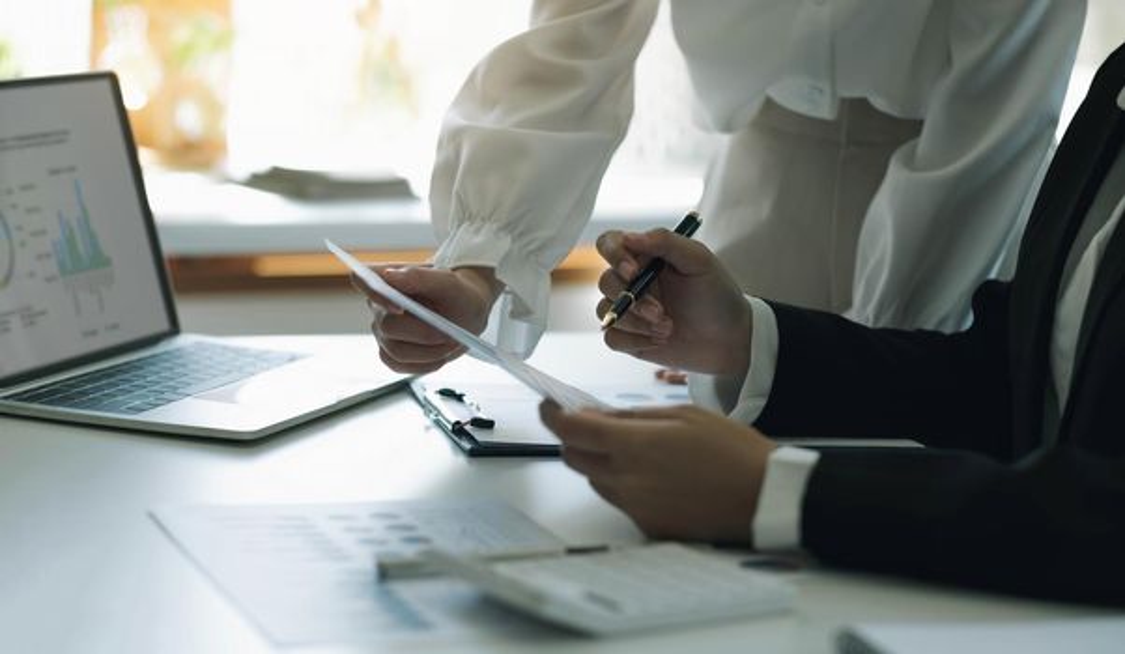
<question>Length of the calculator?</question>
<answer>about 0.22 meters</answer>
